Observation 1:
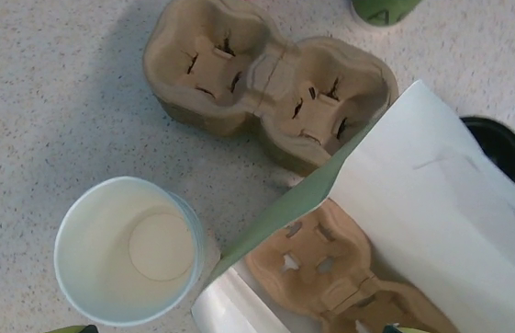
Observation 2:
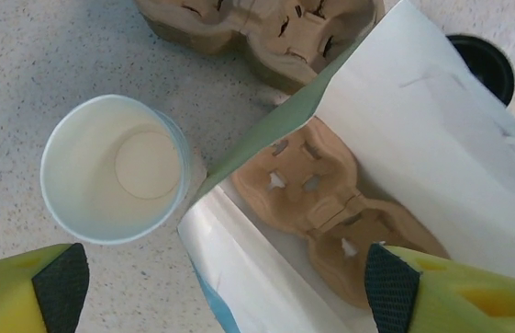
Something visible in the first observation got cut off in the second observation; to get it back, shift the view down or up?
up
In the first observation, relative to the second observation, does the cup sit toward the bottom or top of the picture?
bottom
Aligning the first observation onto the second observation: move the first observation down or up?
up
